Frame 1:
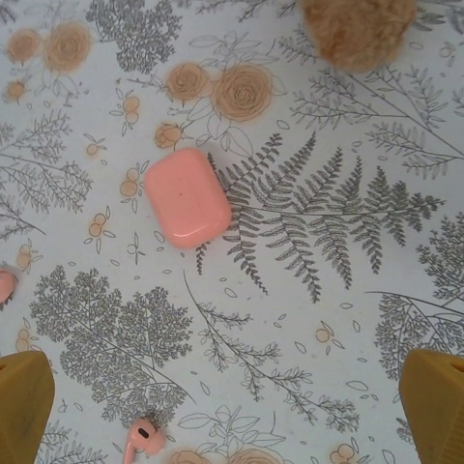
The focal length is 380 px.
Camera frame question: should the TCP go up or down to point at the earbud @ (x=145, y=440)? down
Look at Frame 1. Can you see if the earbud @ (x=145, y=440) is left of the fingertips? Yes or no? Yes.
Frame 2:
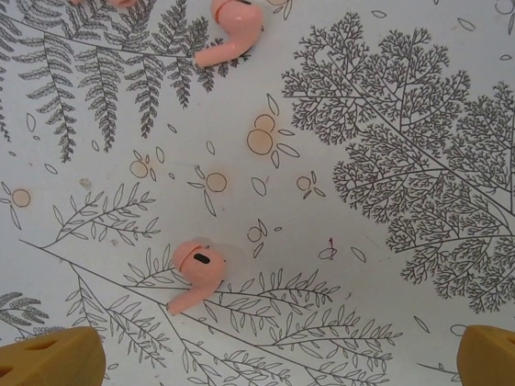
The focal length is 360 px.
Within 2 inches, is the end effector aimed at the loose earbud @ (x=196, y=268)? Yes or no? Yes.
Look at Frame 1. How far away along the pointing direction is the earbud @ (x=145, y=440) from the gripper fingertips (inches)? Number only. 3.0
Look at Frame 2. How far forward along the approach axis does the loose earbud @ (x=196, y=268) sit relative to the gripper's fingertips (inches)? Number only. 1.9
